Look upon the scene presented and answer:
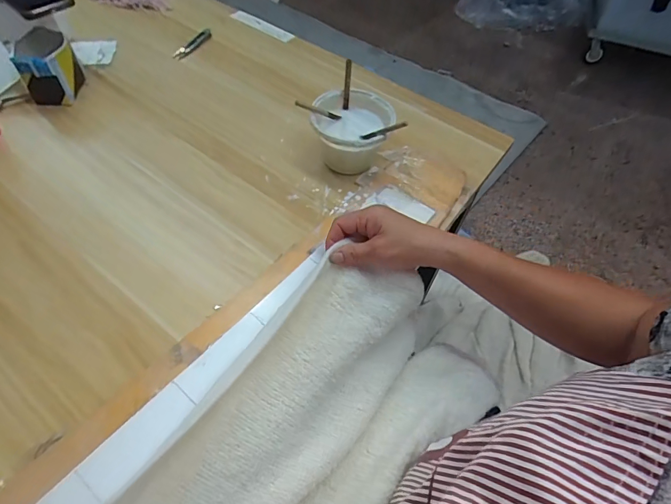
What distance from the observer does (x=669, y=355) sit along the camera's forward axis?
10.34 inches

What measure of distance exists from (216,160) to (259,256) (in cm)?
17.3

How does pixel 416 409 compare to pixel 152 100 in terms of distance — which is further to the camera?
pixel 152 100

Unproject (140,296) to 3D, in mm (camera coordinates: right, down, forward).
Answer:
(-214, 48, 446)

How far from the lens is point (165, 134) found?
0.589 meters

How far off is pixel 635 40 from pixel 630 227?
0.941m

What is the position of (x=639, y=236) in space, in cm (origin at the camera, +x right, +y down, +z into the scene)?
(110.5, -5.5, 148.3)

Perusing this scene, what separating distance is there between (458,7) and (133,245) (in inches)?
85.61

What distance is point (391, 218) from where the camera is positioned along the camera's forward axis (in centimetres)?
43.4

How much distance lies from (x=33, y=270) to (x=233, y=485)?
0.326 m

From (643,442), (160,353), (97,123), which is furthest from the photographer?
(97,123)

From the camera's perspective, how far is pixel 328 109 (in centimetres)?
54.6

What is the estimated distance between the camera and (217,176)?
0.552m

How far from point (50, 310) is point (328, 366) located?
29.7 cm

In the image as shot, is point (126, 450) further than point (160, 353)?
No

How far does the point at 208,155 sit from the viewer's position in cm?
57.9

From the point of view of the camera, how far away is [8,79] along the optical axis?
23.78 inches

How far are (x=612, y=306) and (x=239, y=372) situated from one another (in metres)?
0.368

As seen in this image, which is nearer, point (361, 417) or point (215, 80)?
point (361, 417)

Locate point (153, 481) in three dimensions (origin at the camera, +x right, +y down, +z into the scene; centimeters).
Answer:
(-14.6, 18.5, 32.8)

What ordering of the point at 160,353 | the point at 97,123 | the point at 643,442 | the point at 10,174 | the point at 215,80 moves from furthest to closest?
the point at 215,80, the point at 97,123, the point at 10,174, the point at 160,353, the point at 643,442

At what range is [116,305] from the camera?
0.437 m

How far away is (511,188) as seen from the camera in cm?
156.4
